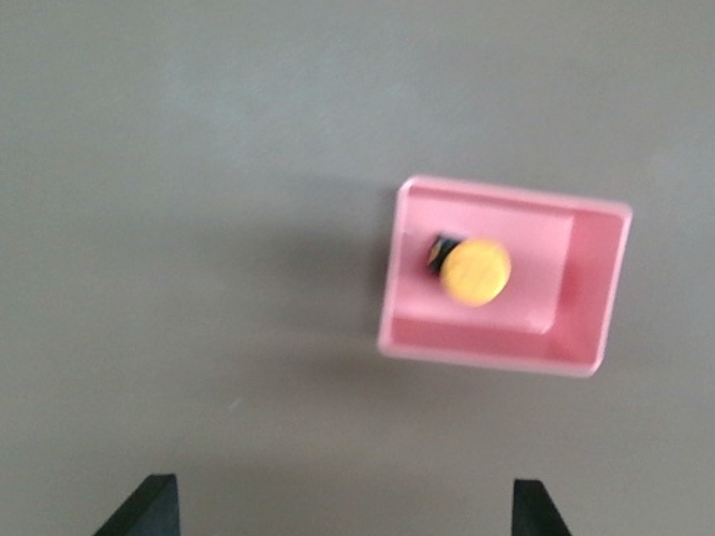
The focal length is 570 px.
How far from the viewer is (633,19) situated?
1.290 ft

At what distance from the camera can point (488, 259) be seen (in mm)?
333

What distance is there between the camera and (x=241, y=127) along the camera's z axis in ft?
1.312

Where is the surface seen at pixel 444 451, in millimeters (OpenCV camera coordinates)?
(68, 144, 439)

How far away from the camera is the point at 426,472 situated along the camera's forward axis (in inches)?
17.37

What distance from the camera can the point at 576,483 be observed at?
44.5cm

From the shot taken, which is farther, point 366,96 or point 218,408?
point 218,408

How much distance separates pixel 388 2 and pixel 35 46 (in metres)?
0.236

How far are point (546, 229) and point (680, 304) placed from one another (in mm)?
125

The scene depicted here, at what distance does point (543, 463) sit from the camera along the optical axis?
1.451 feet

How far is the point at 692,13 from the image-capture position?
1.289 ft

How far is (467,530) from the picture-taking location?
0.449 metres

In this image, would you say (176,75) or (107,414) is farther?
(107,414)

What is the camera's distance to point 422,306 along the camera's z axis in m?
0.419

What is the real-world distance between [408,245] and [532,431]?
0.178 metres

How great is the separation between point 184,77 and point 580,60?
10.85 inches

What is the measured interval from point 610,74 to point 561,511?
342mm

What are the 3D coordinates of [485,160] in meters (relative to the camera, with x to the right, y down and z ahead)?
(0.092, -0.077, 0.406)

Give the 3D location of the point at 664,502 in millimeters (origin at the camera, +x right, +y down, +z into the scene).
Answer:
(255, 195, 450)

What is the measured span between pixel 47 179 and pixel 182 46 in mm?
131
